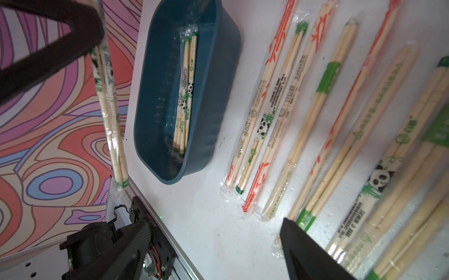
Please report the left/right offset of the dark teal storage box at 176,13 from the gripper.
left by 2.7 in
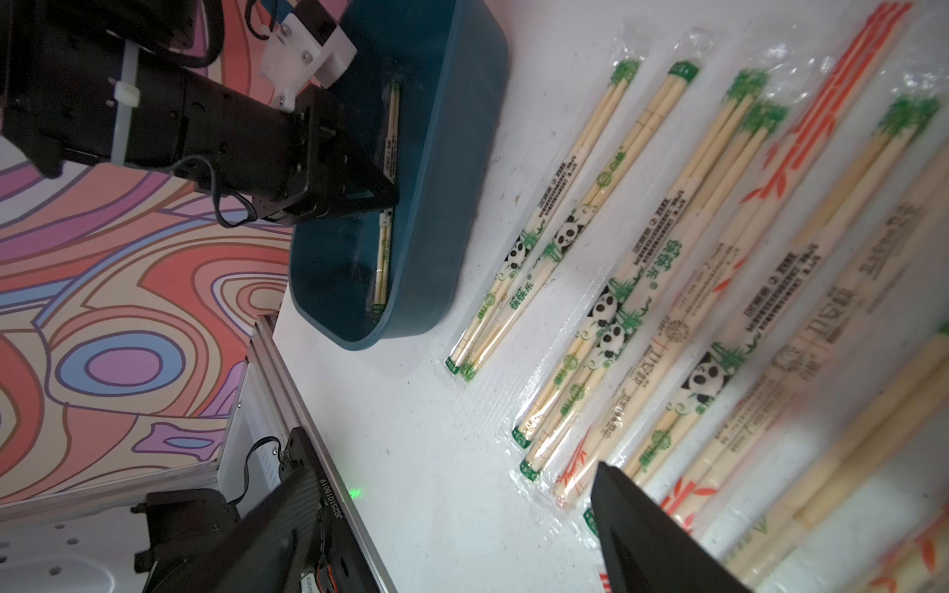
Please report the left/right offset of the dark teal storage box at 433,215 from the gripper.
left by 0.7 in
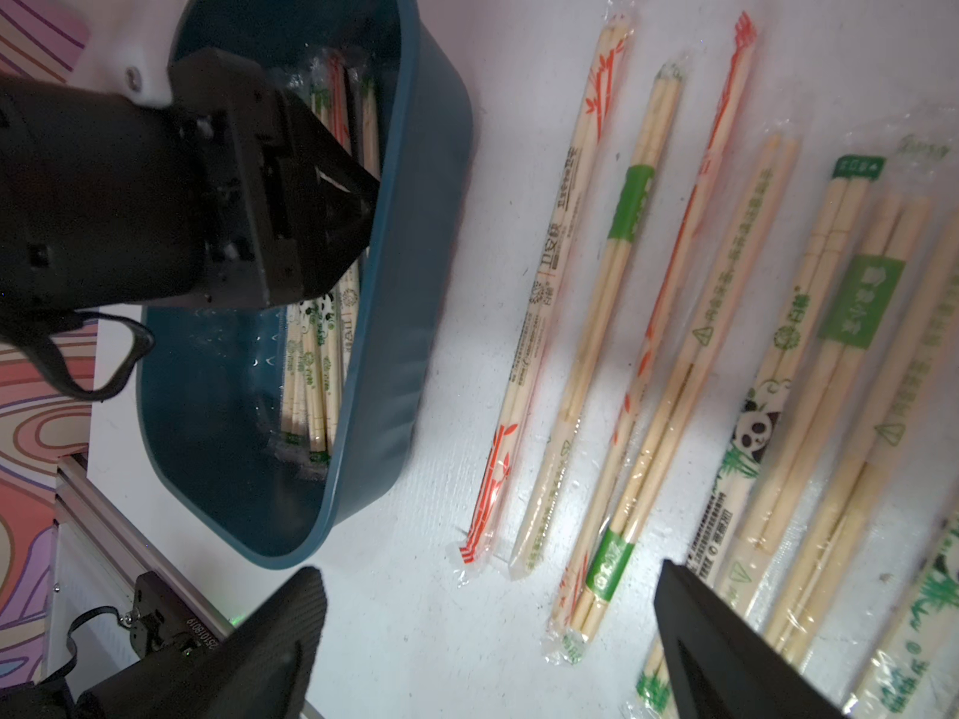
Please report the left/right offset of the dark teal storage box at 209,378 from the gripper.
left by 7.5 in
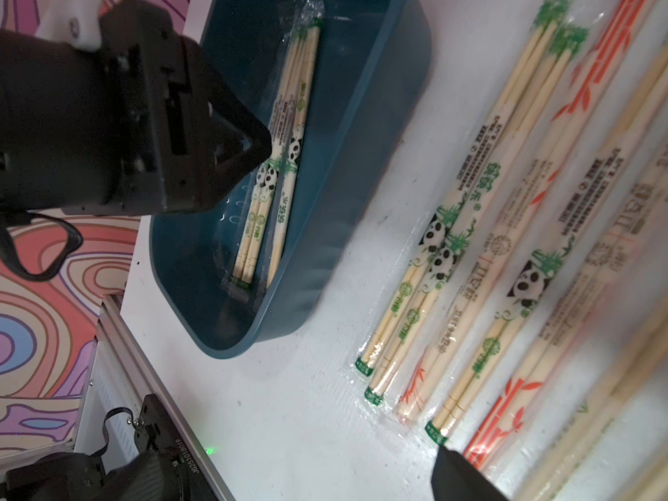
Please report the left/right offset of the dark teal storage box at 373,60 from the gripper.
right by 1.2 in
